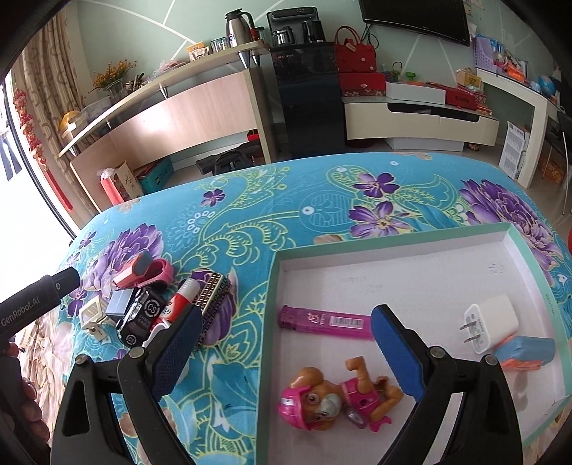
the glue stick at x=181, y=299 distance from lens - 201 millimetres
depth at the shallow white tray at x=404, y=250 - 192 millimetres
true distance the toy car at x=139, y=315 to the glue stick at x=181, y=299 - 49 millimetres
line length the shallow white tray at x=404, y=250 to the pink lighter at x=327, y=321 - 104 millimetres
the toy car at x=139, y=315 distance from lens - 177 millimetres
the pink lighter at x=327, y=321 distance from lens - 162 millimetres
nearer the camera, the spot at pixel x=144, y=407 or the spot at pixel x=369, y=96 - the spot at pixel x=144, y=407
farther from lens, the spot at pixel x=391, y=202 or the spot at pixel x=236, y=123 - the spot at pixel x=236, y=123
